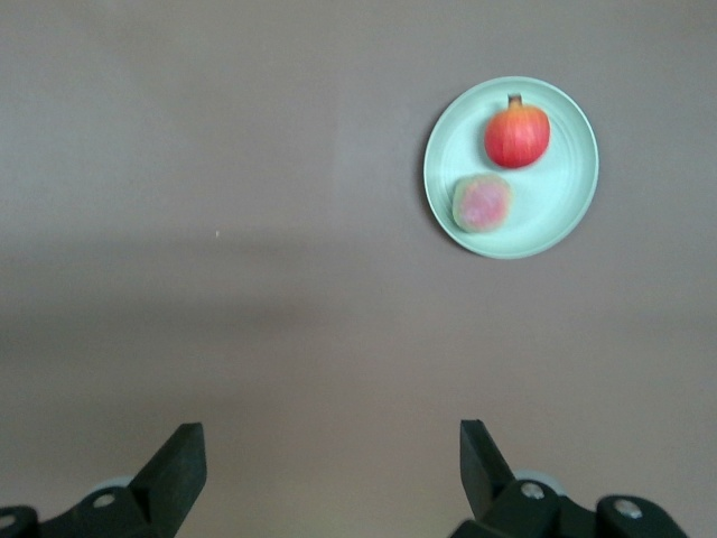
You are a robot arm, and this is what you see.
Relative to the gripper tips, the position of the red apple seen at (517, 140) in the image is higher.
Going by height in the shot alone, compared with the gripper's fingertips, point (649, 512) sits lower.
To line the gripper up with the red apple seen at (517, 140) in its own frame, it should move 195 millimeters right and 170 millimeters up.
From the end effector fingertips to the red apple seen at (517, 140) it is 442 millimeters.
